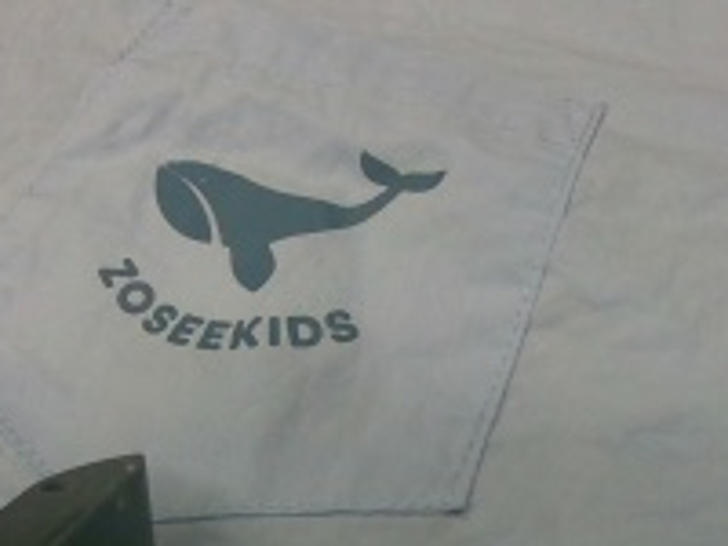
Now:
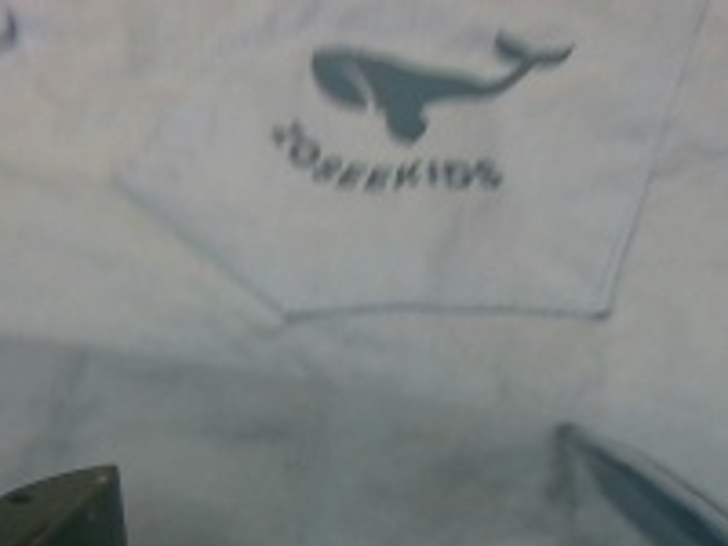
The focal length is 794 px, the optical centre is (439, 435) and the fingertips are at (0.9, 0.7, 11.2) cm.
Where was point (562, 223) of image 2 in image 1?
[421, 392]
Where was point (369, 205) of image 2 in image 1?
[202, 368]
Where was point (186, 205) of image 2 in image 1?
out of view
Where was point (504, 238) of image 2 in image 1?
[353, 411]
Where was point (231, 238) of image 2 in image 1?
[38, 411]
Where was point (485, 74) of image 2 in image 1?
[348, 200]
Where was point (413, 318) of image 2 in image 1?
[235, 526]
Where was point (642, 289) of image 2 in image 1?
[507, 476]
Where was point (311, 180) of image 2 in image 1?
[139, 334]
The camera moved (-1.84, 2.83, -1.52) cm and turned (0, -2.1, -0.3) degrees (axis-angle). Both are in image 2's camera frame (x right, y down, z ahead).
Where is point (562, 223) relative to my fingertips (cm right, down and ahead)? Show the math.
In image 1: (421, 392)
Lens distortion: small
Corrected for the turn = (421, 392) rotated by (0, 2.1, 0.3) degrees = (450, 392)
Shift in y = 392 - 223 = 169 px
Pixels from centre = 392 - 435 = -43 px
Depth = (focal length × move down - pixels from centre × move ahead) / shift = (794 × 2.83 - (-43) × (-1.52)) / 169 = (2247.02 - 65.36) / 169 = 2181.66 / 169 = 12.9 cm
Right of the camera = (x - centre x) × depth / focal length = (562 - 439) × 12.9 / 794 = 2.0 cm
Down from the camera = (y - centre y) × depth / focal length = (223 - 435) × 12.9 / 794 = -3.4 cm
From the fingertips = (right, down, depth) - fingertips = (2.0, -3.4, 12.9) - (0.9, 0.7, 11.2) = (1.1, -4.1, 1.7) cm
Would the fingertips close on that exact spot? no
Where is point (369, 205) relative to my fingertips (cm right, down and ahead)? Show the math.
In image 1: (202, 368)
Lens distortion: small
Corrected for the turn = (202, 368) rotated by (0, 2.1, 0.3) degrees = (234, 368)
Shift in y = 368 - 205 = 163 px
Pixels from centre = 368 - 435 = -67 px
Depth = (focal length × move down - pixels from centre × move ahead) / shift = (794 × 2.83 - (-67) × (-1.52)) / 163 = (2247.02 - 101.84) / 163 = 2145.18 / 163 = 13.2 cm
Right of the camera = (x - centre x) × depth / focal length = (369 - 439) × 13.2 / 794 = -1.2 cm
Down from the camera = (y - centre y) × depth / focal length = (205 - 435) × 13.2 / 794 = -3.8 cm
From the fingertips = (right, down, depth) - fingertips = (-1.2, -3.8, 13.2) - (0.9, 0.7, 11.2) = (-2.1, -4.5, 2.0) cm
Would the fingertips close on that exact spot? no
